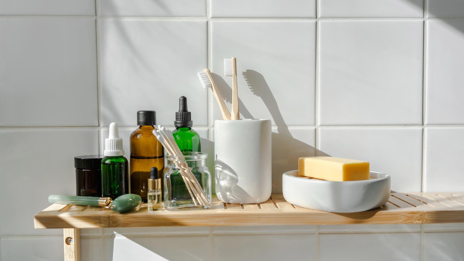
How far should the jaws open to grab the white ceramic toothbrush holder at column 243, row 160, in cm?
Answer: About 7.3 cm.
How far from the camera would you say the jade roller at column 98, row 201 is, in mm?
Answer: About 510 mm.
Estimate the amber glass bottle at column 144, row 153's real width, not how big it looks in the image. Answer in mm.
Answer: About 44 mm.
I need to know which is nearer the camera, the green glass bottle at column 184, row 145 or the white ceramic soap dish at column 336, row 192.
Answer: The white ceramic soap dish.
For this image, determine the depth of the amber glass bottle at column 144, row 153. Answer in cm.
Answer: About 54.9 cm.
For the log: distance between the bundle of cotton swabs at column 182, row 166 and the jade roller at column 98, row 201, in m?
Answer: About 0.115 m.
